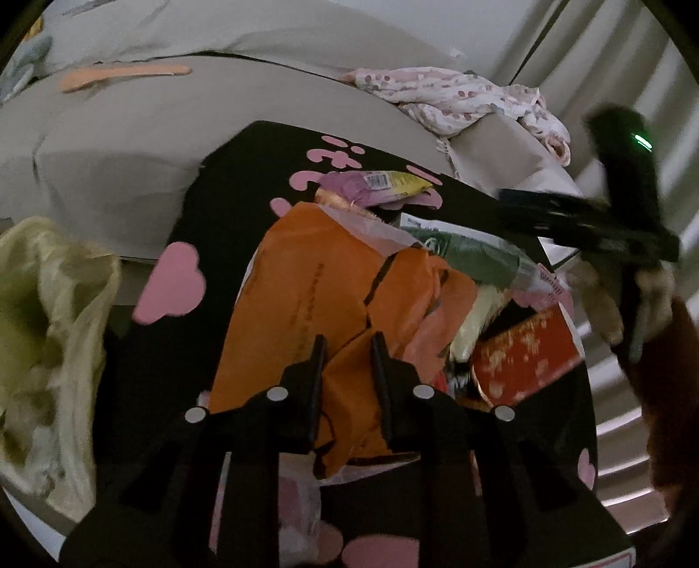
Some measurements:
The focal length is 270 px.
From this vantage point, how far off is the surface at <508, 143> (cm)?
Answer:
That's 51.5 cm.
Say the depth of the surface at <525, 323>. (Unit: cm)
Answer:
That's 16.5 cm.
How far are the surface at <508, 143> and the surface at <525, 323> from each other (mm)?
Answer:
Approximately 576 mm.
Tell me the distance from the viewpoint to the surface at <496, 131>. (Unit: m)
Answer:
Looks like 0.555 m.
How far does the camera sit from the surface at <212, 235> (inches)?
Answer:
Estimated at 8.0 in.
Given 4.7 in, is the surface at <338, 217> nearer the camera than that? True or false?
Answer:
false
